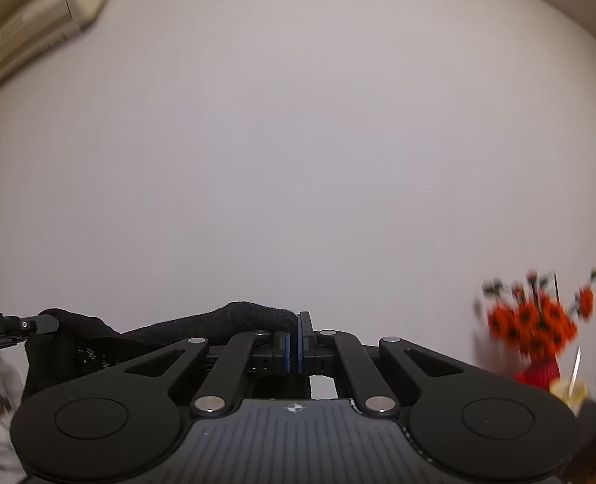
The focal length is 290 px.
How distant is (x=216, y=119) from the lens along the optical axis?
1.789 feet

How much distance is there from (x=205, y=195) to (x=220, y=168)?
2.42 inches

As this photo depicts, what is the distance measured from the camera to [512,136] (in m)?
0.49

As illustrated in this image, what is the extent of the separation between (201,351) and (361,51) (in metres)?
0.63

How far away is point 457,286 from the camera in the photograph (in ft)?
1.78

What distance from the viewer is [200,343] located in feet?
0.28

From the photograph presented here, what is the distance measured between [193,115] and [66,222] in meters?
0.42

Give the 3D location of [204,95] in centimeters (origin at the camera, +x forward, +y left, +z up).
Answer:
(54.2, 19.8, 31.4)

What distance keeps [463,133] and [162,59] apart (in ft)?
2.28

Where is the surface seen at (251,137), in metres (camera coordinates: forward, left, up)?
(0.548, 0.091, 0.208)

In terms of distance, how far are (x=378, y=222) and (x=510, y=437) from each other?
1.742 feet

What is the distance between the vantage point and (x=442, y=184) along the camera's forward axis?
0.55 metres

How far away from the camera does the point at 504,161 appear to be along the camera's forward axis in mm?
520

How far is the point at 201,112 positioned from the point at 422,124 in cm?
45.0

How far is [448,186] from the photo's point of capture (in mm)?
546

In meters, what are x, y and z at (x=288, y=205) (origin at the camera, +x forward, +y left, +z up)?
(0.556, 0.018, 0.071)

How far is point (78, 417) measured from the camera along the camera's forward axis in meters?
0.04

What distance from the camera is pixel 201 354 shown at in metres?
0.08
